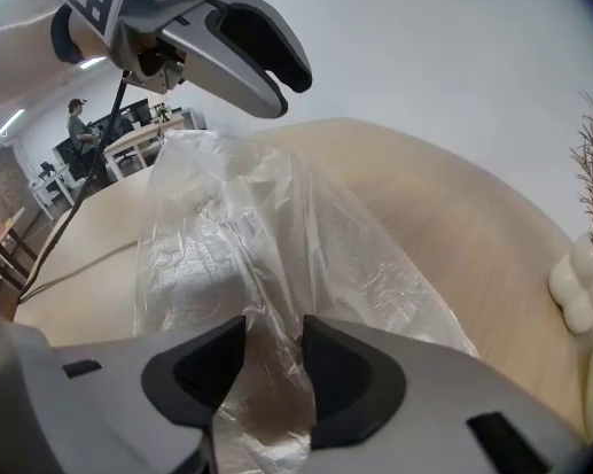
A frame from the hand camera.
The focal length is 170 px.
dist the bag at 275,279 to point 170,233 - 12.3 centimetres
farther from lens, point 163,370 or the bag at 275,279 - the bag at 275,279
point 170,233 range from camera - 15.4 centimetres
